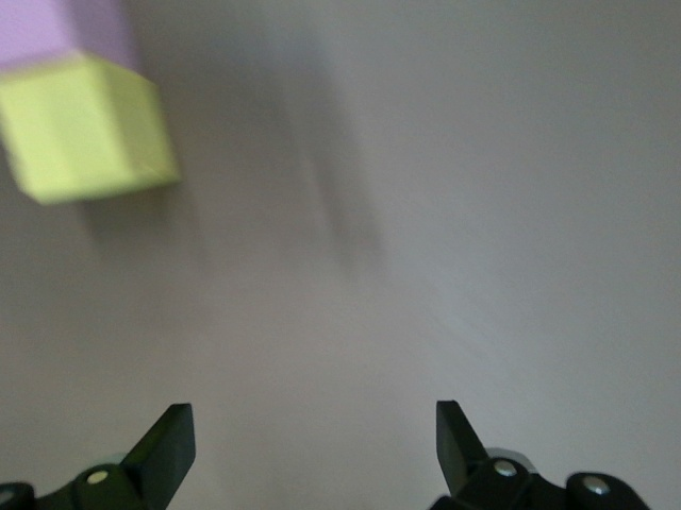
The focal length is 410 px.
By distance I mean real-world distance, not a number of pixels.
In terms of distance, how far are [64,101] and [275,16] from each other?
0.13 m

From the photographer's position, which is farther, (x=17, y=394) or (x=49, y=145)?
(x=17, y=394)

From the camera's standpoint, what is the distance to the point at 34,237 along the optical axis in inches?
11.36

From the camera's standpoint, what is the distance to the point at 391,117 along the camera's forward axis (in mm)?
261

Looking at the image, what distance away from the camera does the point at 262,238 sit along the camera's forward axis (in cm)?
28.1

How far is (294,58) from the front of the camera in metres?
0.26

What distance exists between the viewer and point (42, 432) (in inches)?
12.57

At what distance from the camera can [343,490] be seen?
318 millimetres

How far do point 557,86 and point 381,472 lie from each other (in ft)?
0.97

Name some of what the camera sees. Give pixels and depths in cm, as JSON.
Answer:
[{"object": "pink block", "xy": [60, 27], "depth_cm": 20.3}, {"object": "yellow block", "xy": [85, 126], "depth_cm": 21.3}]

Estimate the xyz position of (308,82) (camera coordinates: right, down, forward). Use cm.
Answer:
(-2.2, -11.0, 25.9)

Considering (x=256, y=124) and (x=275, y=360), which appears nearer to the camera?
(x=256, y=124)

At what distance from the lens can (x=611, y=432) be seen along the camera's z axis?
0.979 feet

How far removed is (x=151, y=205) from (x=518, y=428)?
0.31m

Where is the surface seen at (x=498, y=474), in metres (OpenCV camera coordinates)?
(0.038, 0.054, 0.101)

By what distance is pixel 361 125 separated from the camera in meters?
0.26

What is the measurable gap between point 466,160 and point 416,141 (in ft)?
0.11

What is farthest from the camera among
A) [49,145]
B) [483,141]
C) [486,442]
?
[486,442]
